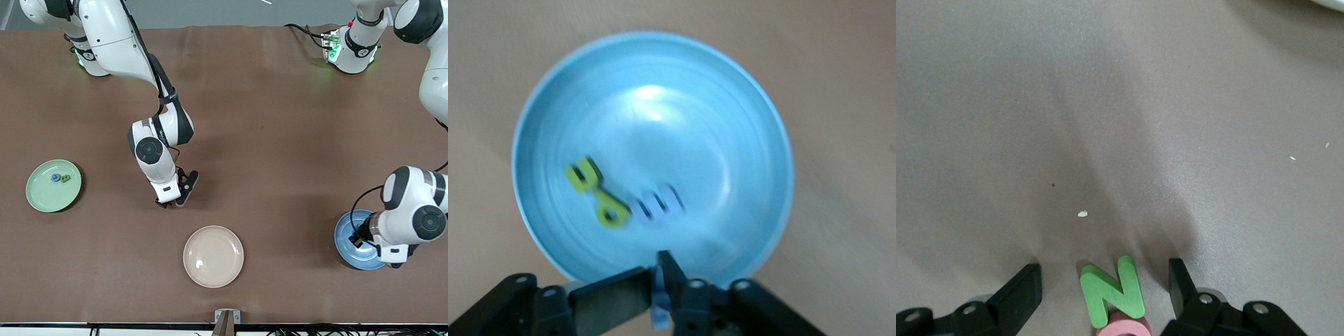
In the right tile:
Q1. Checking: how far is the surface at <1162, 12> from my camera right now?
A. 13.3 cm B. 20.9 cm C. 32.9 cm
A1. A. 13.3 cm

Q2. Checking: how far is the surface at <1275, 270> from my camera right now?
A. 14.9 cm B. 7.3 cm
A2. A. 14.9 cm

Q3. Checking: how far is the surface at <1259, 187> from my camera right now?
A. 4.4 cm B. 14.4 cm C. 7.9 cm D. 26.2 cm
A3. B. 14.4 cm

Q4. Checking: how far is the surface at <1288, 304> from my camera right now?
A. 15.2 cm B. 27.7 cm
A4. A. 15.2 cm

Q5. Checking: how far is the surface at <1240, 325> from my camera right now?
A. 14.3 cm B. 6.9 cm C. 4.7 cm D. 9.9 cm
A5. D. 9.9 cm

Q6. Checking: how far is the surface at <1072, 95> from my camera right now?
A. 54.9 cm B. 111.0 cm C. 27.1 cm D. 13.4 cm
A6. D. 13.4 cm

